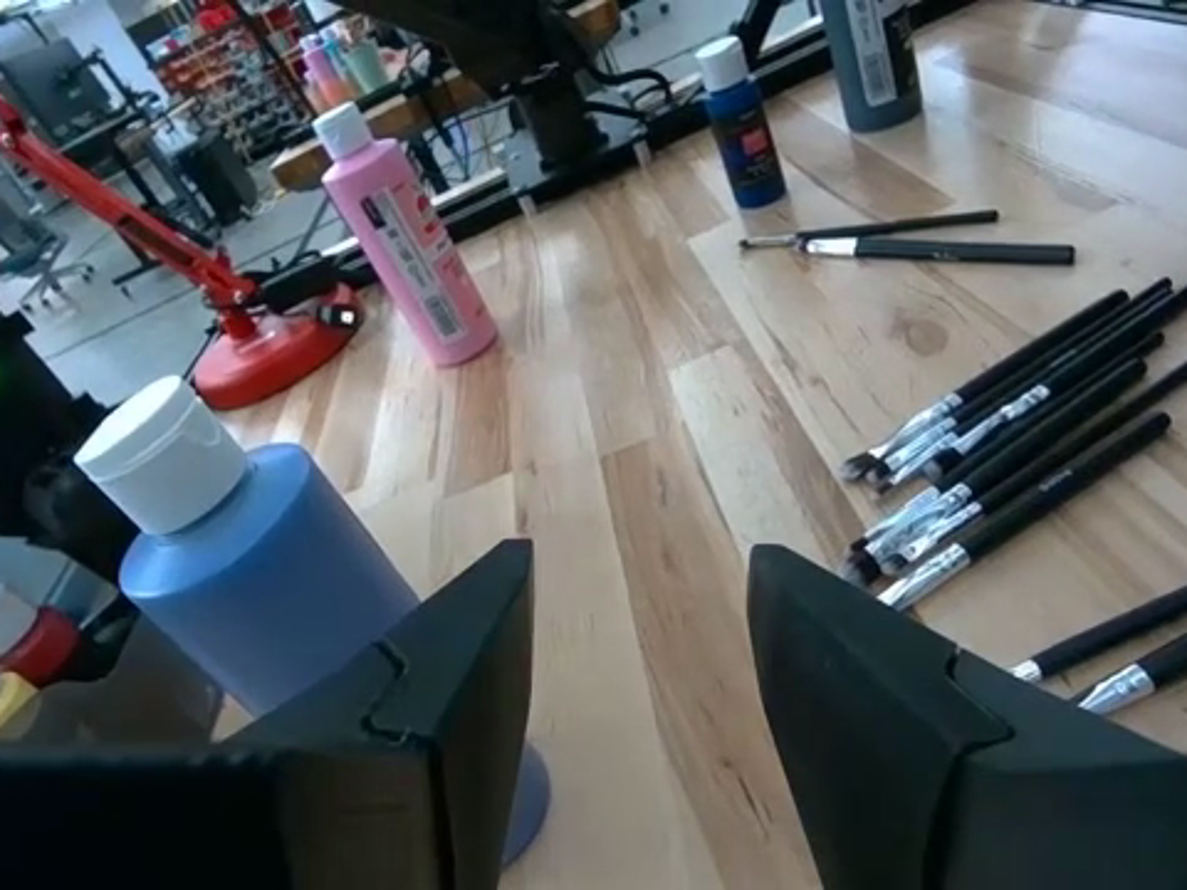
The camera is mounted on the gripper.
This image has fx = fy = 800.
The pink bottle at (369, 181) lies at a distance from the blue bottle at (260, 577) of about 33.8 centimetres.
The object referred to as the pink bottle at (369, 181) is roughly 16.2 centimetres long.
To fit around the pink bottle at (369, 181), the fingers should spread 4.7 centimetres.
The depth of the pink bottle at (369, 181) is 44.9 centimetres.
